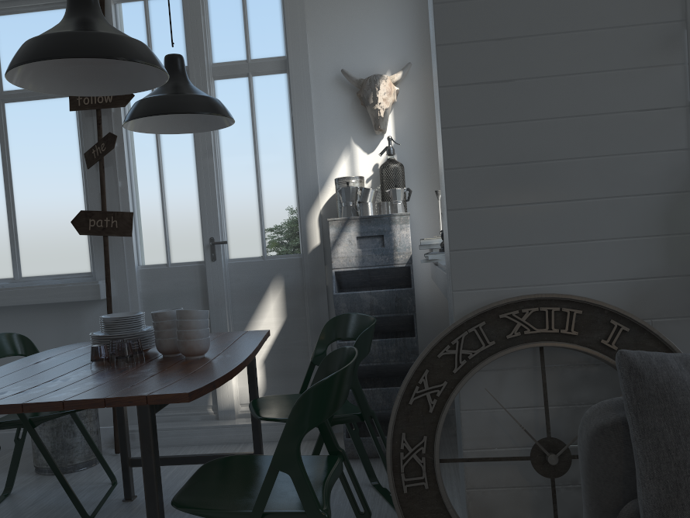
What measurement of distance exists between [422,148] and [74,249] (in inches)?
105

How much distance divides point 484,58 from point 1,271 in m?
4.20

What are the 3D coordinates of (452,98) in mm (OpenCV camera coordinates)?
(387, -577, 2501)

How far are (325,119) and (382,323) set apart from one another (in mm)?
1546

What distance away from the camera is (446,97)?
8.21 feet

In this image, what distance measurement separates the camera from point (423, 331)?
16.0ft

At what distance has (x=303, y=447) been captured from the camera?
4.64 m

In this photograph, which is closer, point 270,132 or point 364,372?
point 364,372

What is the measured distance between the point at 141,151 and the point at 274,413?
2.65m

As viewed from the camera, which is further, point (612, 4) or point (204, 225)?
point (204, 225)

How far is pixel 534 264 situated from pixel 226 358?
1.31 meters

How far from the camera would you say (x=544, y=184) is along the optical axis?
8.15ft

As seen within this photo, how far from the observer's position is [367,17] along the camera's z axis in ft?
15.9

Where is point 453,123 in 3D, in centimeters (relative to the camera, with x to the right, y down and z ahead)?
(39, -49, 251)

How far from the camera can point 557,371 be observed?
2501 mm

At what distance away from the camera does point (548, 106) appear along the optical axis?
248 centimetres

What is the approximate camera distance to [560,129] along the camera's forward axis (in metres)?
2.47

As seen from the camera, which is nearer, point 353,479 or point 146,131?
point 353,479

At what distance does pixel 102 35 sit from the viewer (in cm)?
268

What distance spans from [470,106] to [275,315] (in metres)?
2.85

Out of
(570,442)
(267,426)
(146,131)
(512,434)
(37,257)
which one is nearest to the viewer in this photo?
(570,442)

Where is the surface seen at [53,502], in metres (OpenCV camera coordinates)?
(-1.68, 1.40, 3.90)

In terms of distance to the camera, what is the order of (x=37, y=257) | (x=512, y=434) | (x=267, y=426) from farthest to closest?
1. (x=37, y=257)
2. (x=267, y=426)
3. (x=512, y=434)
